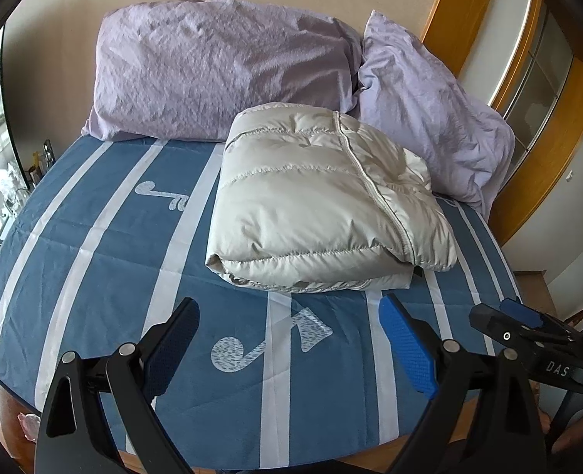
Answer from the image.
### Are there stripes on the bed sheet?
Yes, the bed sheet has stripes.

### Next: the surface at x=436, y=284 or the surface at x=241, y=375, which is closer to the camera?
The surface at x=241, y=375.

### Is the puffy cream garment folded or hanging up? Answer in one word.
Folded

### Tell me the depth offset from the jacket seen at x=322, y=210 to the pillows seen at x=222, y=67.
13.0cm.

### Is the separation between the bed seen at x=98, y=275 and the camera under 10cm?
No.

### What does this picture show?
A puffy cream garment lies on a bed with a blue and white sheet and pale purple pillows, with black gripper fingers in the foreground.

